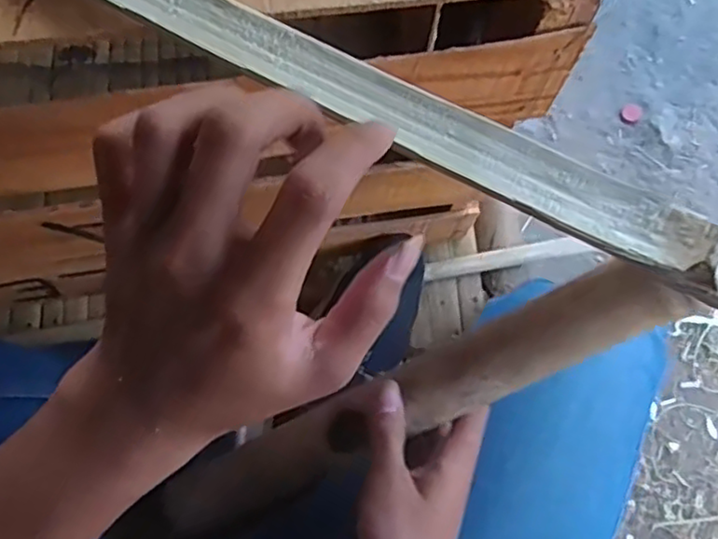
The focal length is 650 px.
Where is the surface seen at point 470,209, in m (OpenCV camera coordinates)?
(0.096, -0.053, 0.565)

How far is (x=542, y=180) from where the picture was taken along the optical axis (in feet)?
0.80

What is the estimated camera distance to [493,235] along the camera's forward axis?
64.0 cm

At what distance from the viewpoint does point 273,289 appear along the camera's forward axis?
7.80 inches

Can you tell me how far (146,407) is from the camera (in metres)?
0.24

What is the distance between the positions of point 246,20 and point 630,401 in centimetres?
41.5

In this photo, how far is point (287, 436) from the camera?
1.485 ft

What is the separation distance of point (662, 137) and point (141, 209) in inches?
54.54

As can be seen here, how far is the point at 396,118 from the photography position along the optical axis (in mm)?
253

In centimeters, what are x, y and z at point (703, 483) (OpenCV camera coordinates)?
(62.2, 38.4, 121.4)

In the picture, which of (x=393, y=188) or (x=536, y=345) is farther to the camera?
(x=393, y=188)

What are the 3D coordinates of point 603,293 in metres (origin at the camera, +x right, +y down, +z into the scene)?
(0.129, 0.012, 0.348)

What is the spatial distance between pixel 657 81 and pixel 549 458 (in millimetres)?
1212

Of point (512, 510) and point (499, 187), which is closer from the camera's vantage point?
point (499, 187)

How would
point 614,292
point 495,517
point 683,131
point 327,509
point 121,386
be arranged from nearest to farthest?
point 121,386, point 614,292, point 495,517, point 327,509, point 683,131

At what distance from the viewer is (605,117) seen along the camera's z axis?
1.40 m

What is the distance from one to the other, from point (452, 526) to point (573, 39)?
27.8cm

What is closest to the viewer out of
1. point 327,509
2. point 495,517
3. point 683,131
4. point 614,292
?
point 614,292

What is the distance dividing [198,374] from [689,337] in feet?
4.08

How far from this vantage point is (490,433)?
46.6 centimetres

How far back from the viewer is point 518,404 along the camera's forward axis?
477 millimetres

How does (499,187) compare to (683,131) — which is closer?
(499,187)

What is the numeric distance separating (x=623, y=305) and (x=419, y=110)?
0.17m
